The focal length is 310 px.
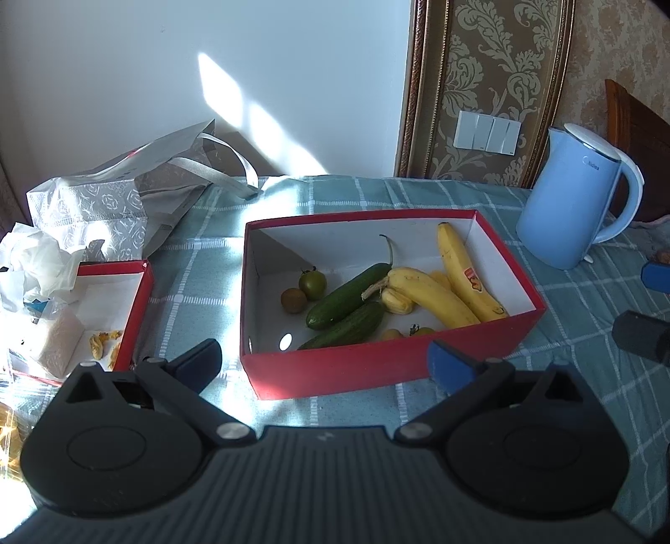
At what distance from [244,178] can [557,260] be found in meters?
0.615

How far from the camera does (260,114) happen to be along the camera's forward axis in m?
0.655

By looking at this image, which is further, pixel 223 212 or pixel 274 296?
pixel 223 212

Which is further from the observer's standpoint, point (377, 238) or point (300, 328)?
point (377, 238)

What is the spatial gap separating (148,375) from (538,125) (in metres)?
0.847

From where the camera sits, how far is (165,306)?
37.6cm

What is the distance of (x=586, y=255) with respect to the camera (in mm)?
436

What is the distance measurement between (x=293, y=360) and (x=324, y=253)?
0.190 m

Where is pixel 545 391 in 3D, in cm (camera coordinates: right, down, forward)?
(6.3, 3.6, 6.7)

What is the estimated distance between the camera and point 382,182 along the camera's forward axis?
1.977 ft

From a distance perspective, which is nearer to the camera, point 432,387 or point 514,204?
point 432,387

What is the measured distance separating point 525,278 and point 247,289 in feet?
1.000

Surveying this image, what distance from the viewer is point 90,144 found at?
2.082 feet

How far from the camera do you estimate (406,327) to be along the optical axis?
36.1cm

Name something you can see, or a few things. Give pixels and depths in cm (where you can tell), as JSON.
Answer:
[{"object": "checked teal cloth", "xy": [201, 259], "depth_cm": 43.8}, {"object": "red box", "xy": [376, 368], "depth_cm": 27.3}, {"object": "grey gift bag", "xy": [138, 192]}, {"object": "blue kettle", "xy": [574, 196], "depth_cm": 36.6}]

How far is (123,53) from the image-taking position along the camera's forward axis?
1.603ft

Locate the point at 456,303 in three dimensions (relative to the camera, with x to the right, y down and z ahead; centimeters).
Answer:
(15.1, 4.3, 33.4)

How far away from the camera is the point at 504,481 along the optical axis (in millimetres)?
39
